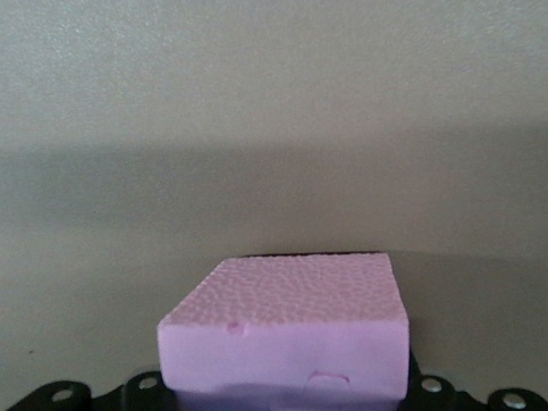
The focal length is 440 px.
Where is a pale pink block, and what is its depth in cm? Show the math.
Location: (298, 321)
Endpoints: (159, 325), (407, 325)
Size in pixels = 407 - 159 = 248 px
True size ≈ 5.7 cm
Depth = focal length · true size / size in pixels = 440 · 5.7 / 248 = 10.1 cm
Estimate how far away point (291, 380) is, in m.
0.100
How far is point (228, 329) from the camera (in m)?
0.099
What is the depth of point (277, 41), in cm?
14.8
